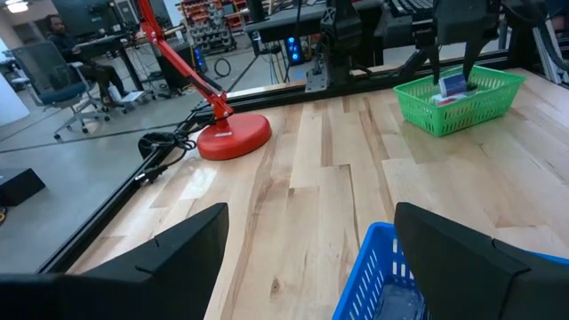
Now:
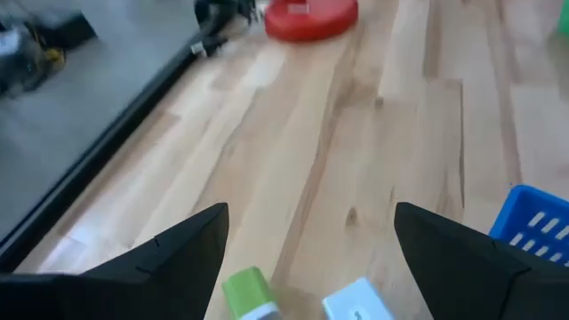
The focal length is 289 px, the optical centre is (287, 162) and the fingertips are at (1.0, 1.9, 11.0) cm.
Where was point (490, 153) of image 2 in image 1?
[374, 211]
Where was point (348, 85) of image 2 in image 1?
[267, 183]
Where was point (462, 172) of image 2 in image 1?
[357, 229]
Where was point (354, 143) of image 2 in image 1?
[273, 228]
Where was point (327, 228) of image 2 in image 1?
[255, 302]
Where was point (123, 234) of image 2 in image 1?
out of view
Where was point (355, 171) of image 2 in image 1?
[275, 249]
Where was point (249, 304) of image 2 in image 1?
out of view
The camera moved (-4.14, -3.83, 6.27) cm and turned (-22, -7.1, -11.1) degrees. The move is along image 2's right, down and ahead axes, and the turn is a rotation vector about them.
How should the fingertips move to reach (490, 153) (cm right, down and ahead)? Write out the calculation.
Same point in image 1: (374, 211)
Lens distortion: small
Without the rotation = (374, 211) rotated by (22, 7.1, 11.1) degrees = (414, 119)
Disparity in x = 414 - 490 = -76 px
Pixels from centre = 414 - 287 = 127 px
Depth = (focal length * move right - pixels from centre * move ahead) / disparity = (289 * (-4.14) - 127 * 6.27) / (-76) = (-1196.46 - 796.29) / (-76) = -1992.75 / (-76) = 26.2 cm
Right of the camera ≈ 18.7 cm
Down from the camera ≈ -0.9 cm
From the fingertips = (right, down, depth) - fingertips = (18.7, -0.9, 26.2) - (1.0, 1.9, 11.0) = (17.7, -2.8, 15.2) cm
Between the fingers? no
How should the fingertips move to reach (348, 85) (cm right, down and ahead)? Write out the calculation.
Same point in image 1: (267, 183)
Lens distortion: small
Without the rotation = (267, 183) rotated by (22, 7.1, 11.1) degrees = (310, 69)
Disparity in x = 310 - 348 = -38 px
Pixels from centre = 310 - 287 = 23 px
Depth = (focal length * move right - pixels from centre * move ahead) / disparity = (289 * (-4.14) - 23 * 6.27) / (-38) = (-1196.46 - 144.21) / (-38) = -1340.67 / (-38) = 35.3 cm
Right of the camera = (x - centre x) * depth / focal length = (348 - 287) * 35.3 / 289 = 7.5 cm
Down from the camera = (y - centre y) * depth / focal length = (85 - 162) * 35.3 / 289 = -9.4 cm
From the fingertips = (right, down, depth) - fingertips = (7.5, -9.4, 35.3) - (1.0, 1.9, 11.0) = (6.5, -11.3, 24.3) cm
Between the fingers? no
